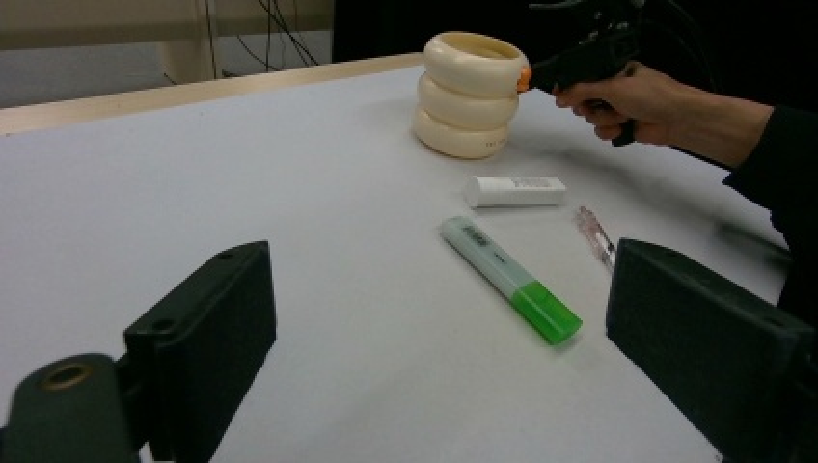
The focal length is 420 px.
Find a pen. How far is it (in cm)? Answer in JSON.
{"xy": [529, 296], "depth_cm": 26.8}
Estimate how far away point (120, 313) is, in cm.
22.7
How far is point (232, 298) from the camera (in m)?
0.08
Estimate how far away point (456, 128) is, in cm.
41.1
